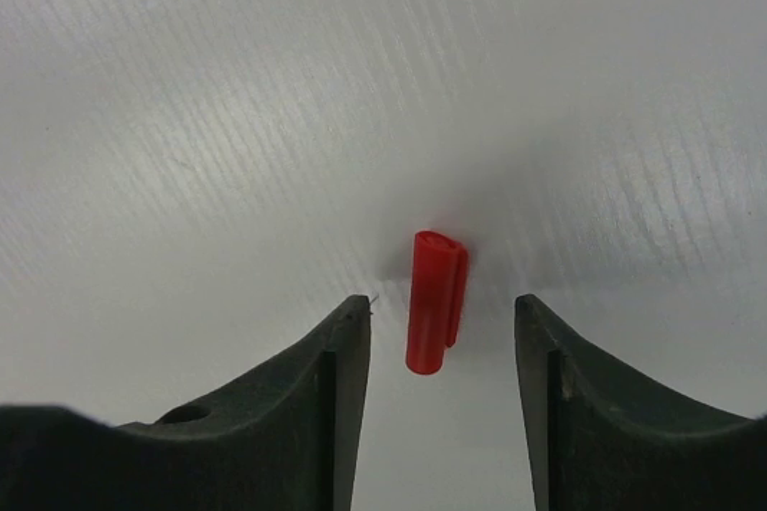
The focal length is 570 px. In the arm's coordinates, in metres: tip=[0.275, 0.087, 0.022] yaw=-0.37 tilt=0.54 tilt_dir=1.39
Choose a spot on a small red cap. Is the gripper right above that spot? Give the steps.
Small red cap: pixel (441, 257)
Where the gripper would land: (443, 302)
Error right in the image ≈ 0.000 m
Error up in the image ≈ 0.013 m
Image right, in the arm's axes = (cos(yaw), sin(yaw)) = (cos(-0.37), sin(-0.37)) = (0.932, -0.362)
Image up, in the arm's axes = (-sin(yaw), cos(yaw)) = (0.362, 0.932)
Move = error right · image right + error up · image up = 0.000 · (0.932, -0.362) + 0.013 · (0.362, 0.932) = (0.005, 0.012) m
New position = tip + move = (0.275, 0.087) + (0.005, 0.012) = (0.280, 0.099) m
Length of the move = √(0.005² + 0.012²) = 0.013 m
Lined up (within 0.02 m)? 0.013 < 0.02, so yes
